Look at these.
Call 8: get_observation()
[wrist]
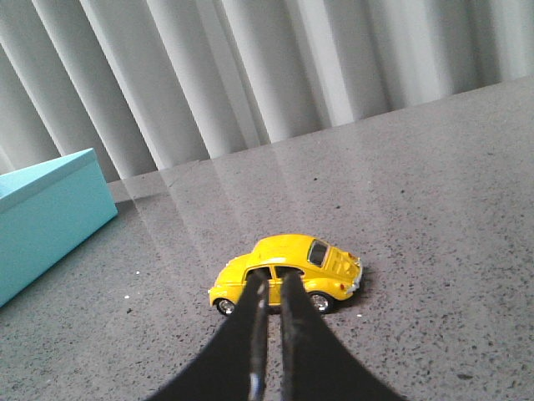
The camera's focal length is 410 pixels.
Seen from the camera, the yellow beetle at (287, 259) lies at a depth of 257 millimetres.
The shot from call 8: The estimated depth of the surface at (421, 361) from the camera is 202 millimetres.
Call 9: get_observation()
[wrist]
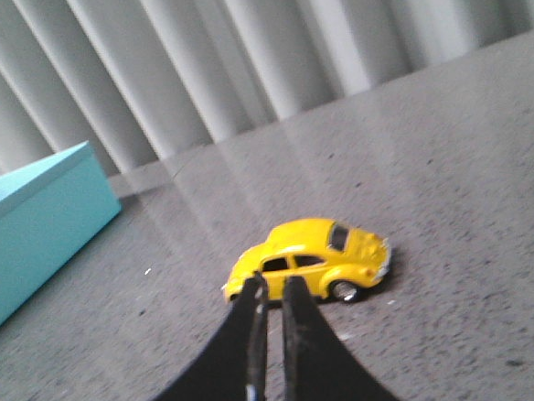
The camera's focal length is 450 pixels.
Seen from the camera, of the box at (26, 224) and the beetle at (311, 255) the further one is the box.
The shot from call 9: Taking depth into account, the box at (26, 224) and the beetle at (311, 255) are 367 millimetres apart.
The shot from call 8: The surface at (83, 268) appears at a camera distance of 464 millimetres.
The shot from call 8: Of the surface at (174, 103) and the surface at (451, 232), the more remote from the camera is the surface at (174, 103).
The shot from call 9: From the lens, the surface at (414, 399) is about 191 millimetres away.
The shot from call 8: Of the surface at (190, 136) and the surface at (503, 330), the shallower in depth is the surface at (503, 330).
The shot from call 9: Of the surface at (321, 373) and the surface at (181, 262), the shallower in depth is the surface at (321, 373).
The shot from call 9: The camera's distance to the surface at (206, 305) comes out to 323 millimetres.
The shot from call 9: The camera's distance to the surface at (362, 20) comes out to 593 millimetres.
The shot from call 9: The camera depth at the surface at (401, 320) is 231 millimetres.
